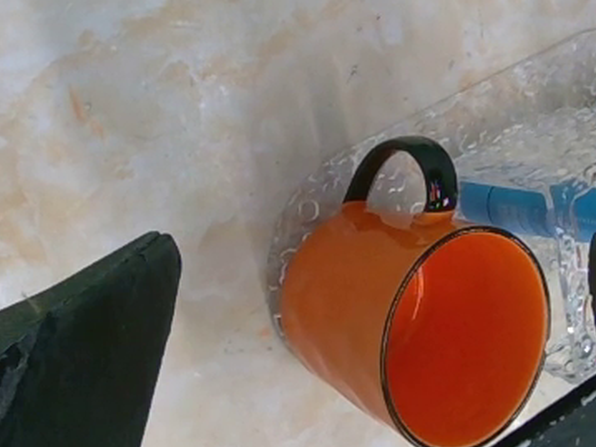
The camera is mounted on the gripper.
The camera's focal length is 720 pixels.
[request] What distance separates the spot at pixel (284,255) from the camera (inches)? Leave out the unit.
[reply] 13.0
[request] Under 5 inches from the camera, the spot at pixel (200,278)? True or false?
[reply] False
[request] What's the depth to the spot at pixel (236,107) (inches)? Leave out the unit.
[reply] 12.2
